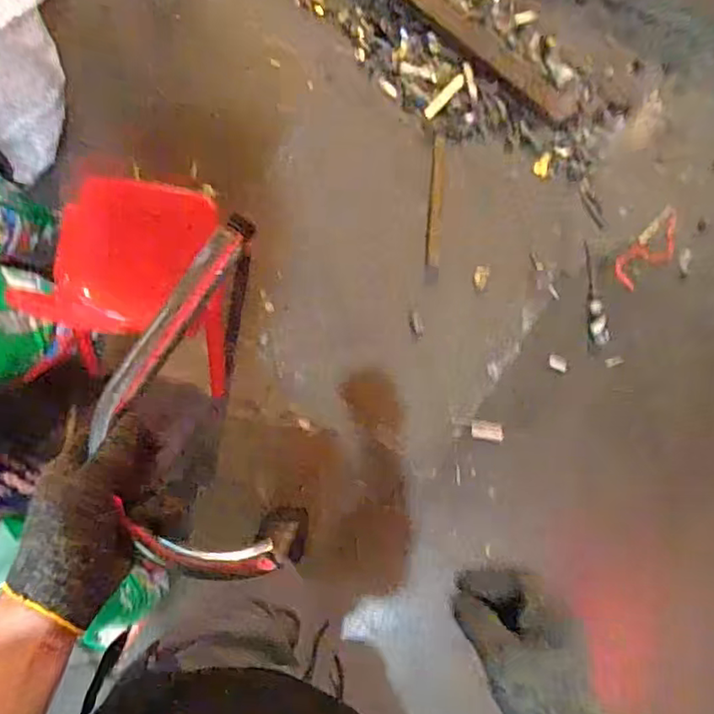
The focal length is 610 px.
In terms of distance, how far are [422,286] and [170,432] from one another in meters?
0.627

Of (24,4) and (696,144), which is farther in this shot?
(696,144)

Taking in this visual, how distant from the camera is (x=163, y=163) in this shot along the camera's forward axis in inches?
59.91

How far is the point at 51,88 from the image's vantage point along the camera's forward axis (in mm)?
1460

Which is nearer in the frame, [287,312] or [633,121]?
[287,312]

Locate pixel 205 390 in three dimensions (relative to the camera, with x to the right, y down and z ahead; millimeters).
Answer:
(-326, 76, 1269)

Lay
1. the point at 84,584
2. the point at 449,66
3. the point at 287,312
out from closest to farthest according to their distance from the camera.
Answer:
the point at 84,584
the point at 287,312
the point at 449,66

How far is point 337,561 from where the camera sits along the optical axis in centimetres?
127.1

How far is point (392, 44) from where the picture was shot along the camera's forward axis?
165.3 centimetres

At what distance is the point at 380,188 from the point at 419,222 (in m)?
0.121

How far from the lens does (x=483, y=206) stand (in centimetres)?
149.2

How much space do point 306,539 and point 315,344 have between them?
43.0 cm

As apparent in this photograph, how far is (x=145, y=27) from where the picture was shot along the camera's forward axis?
1.663 m

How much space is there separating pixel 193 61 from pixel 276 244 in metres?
0.578

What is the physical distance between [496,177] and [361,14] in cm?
55.1

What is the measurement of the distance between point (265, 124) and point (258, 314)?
0.473m

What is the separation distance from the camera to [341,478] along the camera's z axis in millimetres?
1297

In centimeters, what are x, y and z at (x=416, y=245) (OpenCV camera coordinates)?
(11.9, -22.7, 141.3)

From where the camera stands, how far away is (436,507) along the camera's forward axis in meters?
1.310

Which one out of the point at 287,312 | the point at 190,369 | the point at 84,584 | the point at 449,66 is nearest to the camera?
the point at 84,584

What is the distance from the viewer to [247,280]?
136.9cm

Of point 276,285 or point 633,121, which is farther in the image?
point 633,121

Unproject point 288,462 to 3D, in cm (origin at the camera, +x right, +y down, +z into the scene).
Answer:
(-15.2, 23.3, 129.2)
